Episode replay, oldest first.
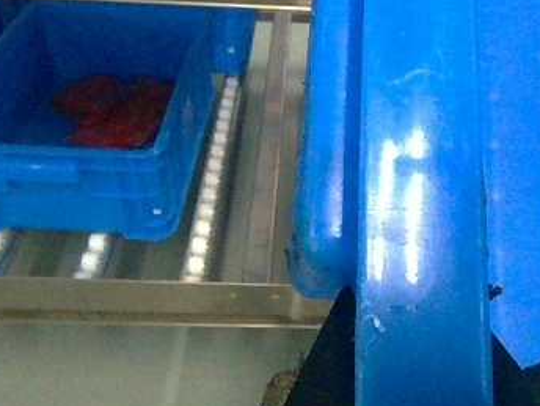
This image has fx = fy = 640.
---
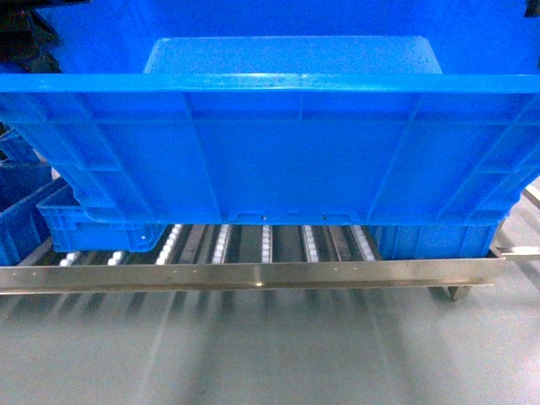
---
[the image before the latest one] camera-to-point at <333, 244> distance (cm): 8.3
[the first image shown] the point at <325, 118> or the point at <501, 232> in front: point at <325, 118>
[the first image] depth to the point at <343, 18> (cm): 8.7
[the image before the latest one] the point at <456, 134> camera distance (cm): 7.7
